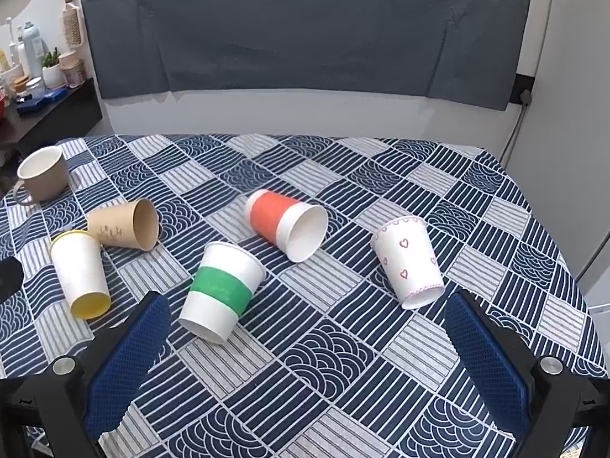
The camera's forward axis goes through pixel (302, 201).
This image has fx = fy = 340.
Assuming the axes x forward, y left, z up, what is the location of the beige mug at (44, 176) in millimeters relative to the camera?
(453, 436, 37)

